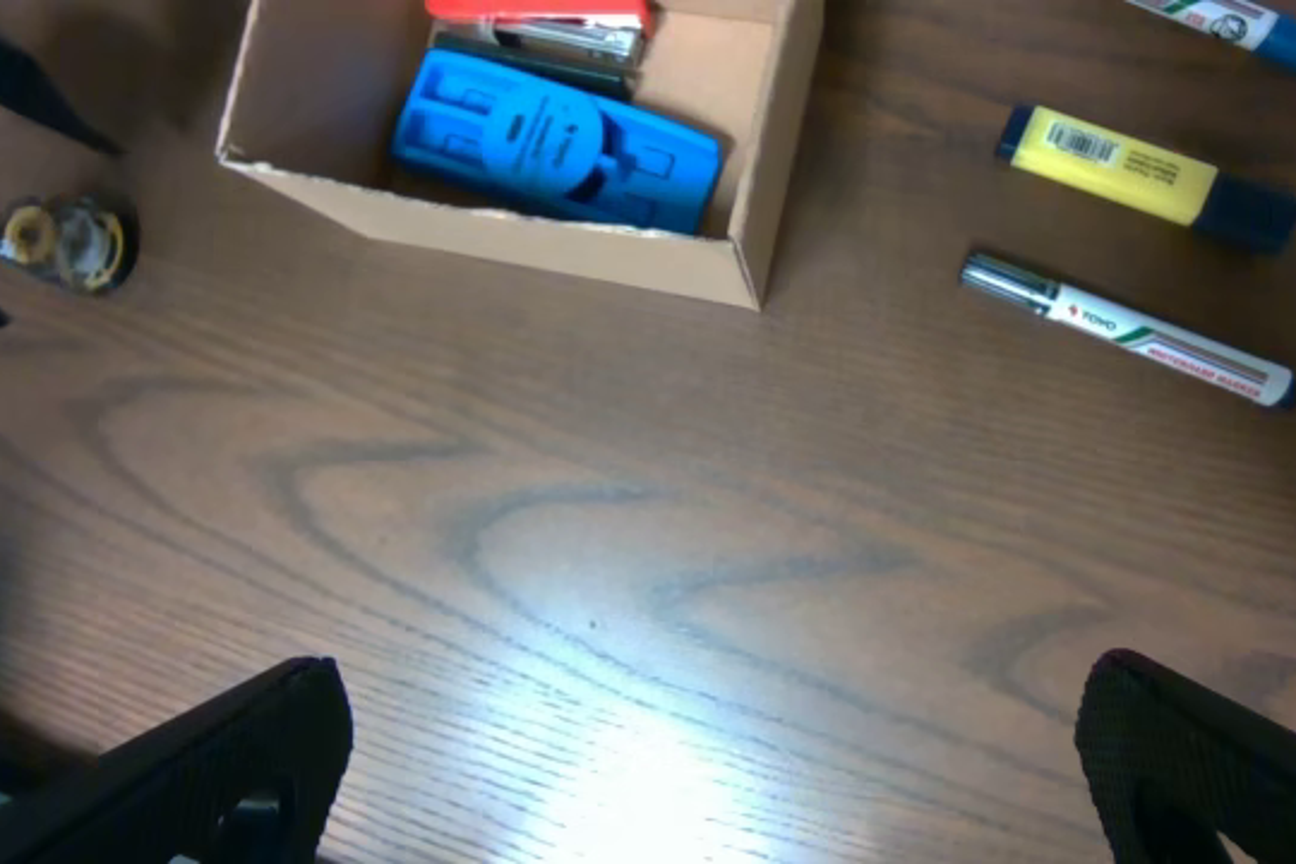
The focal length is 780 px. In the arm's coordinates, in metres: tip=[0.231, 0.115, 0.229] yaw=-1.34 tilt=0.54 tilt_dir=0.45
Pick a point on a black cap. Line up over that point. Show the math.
Black cap: at (1249, 217)
Where the gripper would land: (782, 567)
Error right in the picture: about 0.183 m
Error up in the picture: about 0.139 m
Picture right, in the arm's axes = (cos(yaw), sin(yaw)) = (cos(-1.34), sin(-1.34)) = (0.229, -0.973)
Picture up, in the arm's axes = (-sin(yaw), cos(yaw)) = (0.973, 0.229)
Move = error right * picture right + error up * picture up = 0.183 * (0.229, -0.973) + 0.139 * (0.973, 0.229) = (0.177, -0.146) m
Goal = tip + move = (0.231, 0.115) + (0.177, -0.146) = (0.408, -0.031) m
Length of the move = sqrt(0.177^2 + (-0.146)^2) = 0.229 m
Already lined up (within 0.02 m)? 0.229 >= 0.02, so no
